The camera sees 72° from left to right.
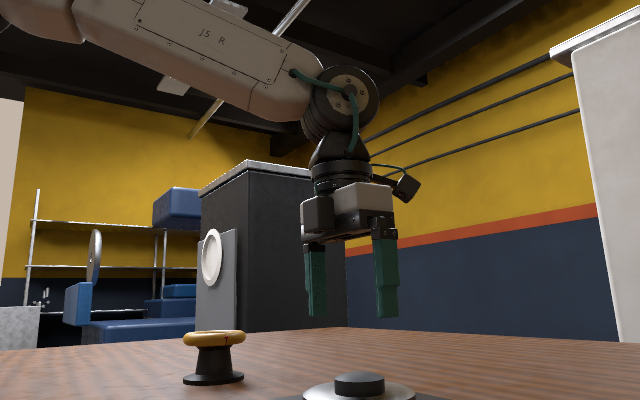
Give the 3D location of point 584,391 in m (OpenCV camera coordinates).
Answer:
(0.377, 0.273, 0.630)

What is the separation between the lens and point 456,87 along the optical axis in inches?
231.47

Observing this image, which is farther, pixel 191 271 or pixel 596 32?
pixel 191 271

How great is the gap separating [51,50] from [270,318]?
203.84 inches

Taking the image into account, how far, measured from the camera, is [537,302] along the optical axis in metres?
4.651

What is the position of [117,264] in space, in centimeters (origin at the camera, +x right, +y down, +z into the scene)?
(-314.8, 100.3, 687.3)

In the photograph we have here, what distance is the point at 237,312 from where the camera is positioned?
8.989 feet

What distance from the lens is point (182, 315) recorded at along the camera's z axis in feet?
19.529

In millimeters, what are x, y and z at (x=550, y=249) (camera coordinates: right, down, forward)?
(2394, 514, 4591)

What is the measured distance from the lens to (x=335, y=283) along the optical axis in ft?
9.913

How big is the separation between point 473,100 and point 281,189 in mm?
3682

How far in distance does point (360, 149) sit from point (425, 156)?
5949 mm

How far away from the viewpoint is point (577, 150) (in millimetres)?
4481

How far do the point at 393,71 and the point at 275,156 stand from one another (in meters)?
3.587

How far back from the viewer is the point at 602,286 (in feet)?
13.602

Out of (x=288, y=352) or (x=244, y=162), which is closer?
(x=288, y=352)

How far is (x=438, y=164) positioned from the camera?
19.716ft

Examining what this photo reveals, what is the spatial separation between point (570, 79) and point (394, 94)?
8.993 ft

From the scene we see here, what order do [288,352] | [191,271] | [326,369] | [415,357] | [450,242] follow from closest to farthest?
[326,369] < [415,357] < [288,352] < [450,242] < [191,271]

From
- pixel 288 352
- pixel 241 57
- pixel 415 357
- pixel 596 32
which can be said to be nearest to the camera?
pixel 241 57

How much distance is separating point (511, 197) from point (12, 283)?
662.2 centimetres

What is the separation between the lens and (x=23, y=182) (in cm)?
640.3

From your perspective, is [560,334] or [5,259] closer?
[560,334]
